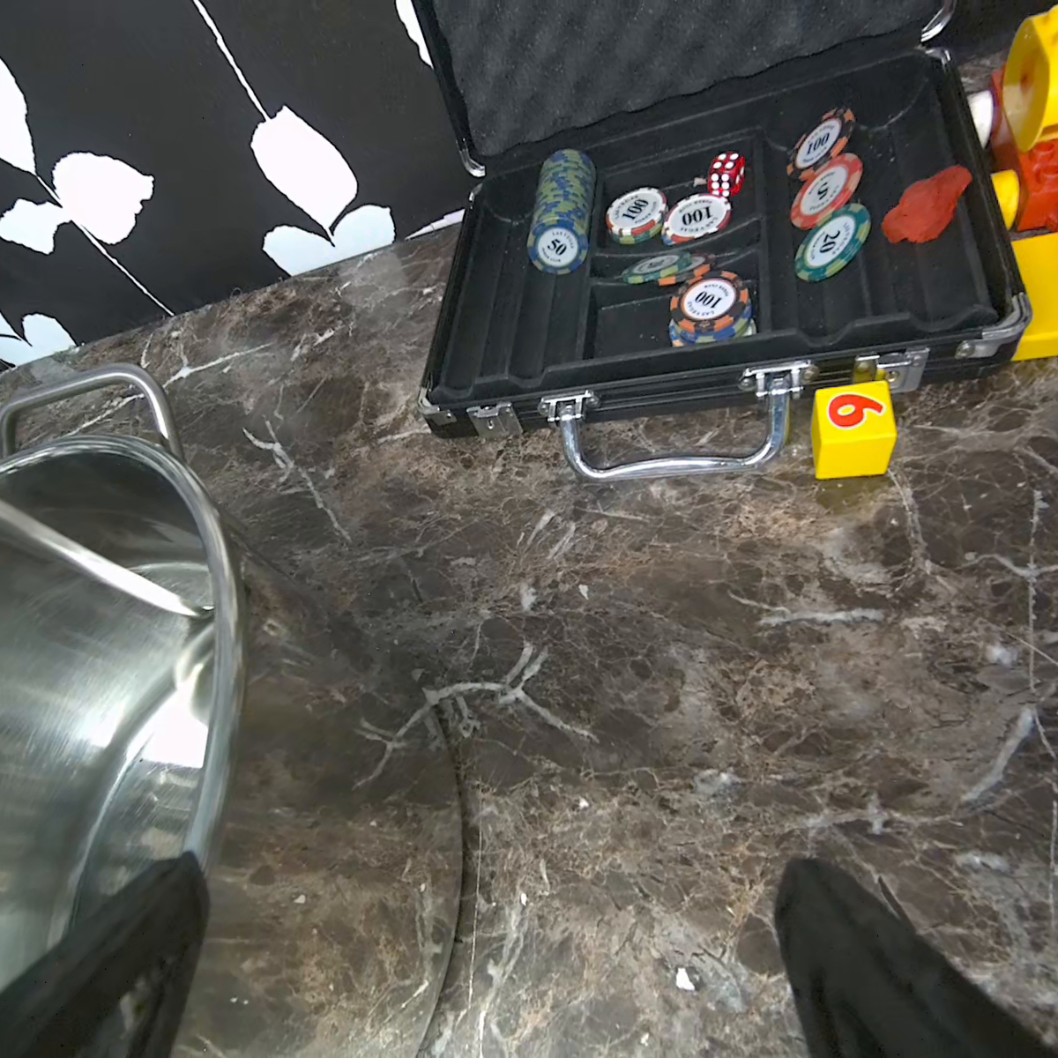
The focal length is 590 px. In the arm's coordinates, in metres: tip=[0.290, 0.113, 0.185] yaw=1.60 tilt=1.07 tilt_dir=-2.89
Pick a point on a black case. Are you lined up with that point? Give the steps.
Black case: pixel (547, 346)
Spot straight below the gripper: (652, 918)
Error right in the picture ≈ -0.018 m
Error up in the picture ≈ 0.272 m
Picture right, in the arm's axes = (cos(yaw), sin(yaw)) = (cos(1.60), sin(1.60)) = (-0.029, 1.000)
Picture up, in the arm's axes = (-sin(yaw), cos(yaw)) = (-1.000, -0.029)
Move = error right * picture right + error up * picture up = -0.018 * (-0.029, 1.000) + 0.272 * (-1.000, -0.029) = (-0.271, -0.026) m
Goal = tip + move = (0.290, 0.113) + (-0.271, -0.026) = (0.019, 0.087) m
Length of the move = sqrt((-0.271)^2 + (-0.026)^2) = 0.272 m
Lined up (within 0.02 m)? 0.272 >= 0.02, so no
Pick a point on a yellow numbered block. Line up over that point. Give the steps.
Yellow numbered block: pixel (853, 431)
Spot straight below the gripper: (652, 918)
Error right in the picture ≈ 0.112 m
Error up in the picture ≈ 0.163 m
Picture right, in the arm's axes = (cos(yaw), sin(yaw)) = (cos(1.60), sin(1.60)) = (-0.029, 1.000)
Picture up, in the arm's axes = (-sin(yaw), cos(yaw)) = (-1.000, -0.029)
Move = error right * picture right + error up * picture up = 0.112 * (-0.029, 1.000) + 0.163 * (-1.000, -0.029) = (-0.166, 0.107) m
Goal = tip + move = (0.290, 0.113) + (-0.166, 0.107) = (0.124, 0.220) m
Length of the move = sqrt((-0.166)^2 + 0.107^2) = 0.197 m
Lined up before the move (within 0.02 m)? 0.197 >= 0.02, so no
